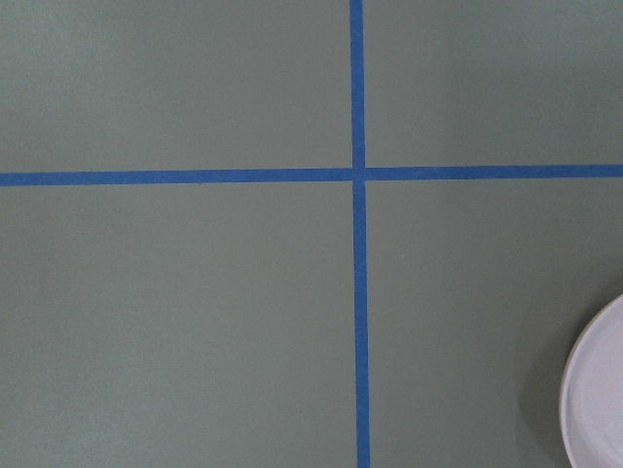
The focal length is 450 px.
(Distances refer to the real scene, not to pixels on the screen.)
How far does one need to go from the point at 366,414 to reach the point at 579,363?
0.554ft

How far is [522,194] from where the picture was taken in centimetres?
35.3

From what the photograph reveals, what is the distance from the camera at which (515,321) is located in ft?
1.163

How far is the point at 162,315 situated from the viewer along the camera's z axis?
1.157ft

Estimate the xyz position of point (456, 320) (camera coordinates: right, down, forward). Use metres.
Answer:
(0.113, 0.066, 0.354)

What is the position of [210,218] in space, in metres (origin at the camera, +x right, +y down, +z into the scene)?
(-0.078, -0.013, 0.351)

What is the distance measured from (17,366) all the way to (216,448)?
169 millimetres

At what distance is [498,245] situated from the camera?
353 mm

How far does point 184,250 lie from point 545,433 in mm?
319

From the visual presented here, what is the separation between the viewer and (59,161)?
1.145ft

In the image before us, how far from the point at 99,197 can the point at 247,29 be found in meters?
0.173

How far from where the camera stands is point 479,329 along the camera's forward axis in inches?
13.95

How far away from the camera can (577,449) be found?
34.3 cm

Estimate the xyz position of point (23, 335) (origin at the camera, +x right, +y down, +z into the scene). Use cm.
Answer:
(-22.5, 7.8, 35.2)

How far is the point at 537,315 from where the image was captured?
35.4 cm

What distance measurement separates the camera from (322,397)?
355mm

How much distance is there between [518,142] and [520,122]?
0.016 metres

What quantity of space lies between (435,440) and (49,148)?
37.8 cm
